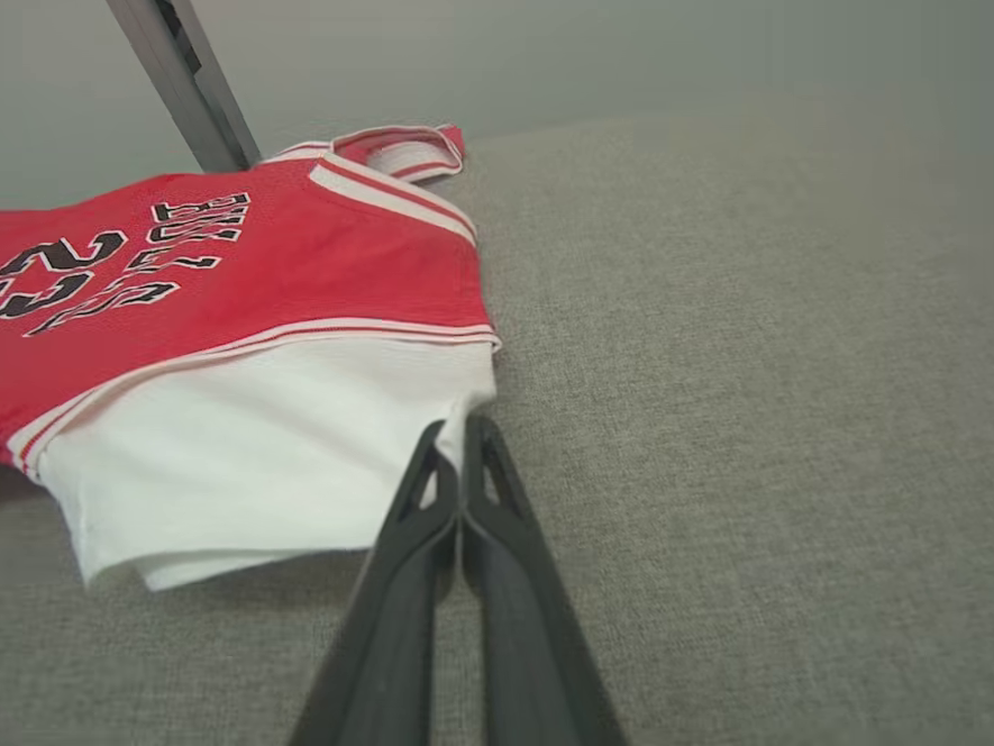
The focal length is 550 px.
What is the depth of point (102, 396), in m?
0.156
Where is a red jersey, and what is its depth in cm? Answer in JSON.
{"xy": [184, 263], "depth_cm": 25.2}
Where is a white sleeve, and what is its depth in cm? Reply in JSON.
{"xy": [264, 455], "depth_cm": 14.5}
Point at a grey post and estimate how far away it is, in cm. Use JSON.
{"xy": [167, 51], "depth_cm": 52.6}
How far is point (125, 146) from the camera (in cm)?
59.1
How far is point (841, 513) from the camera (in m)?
0.152
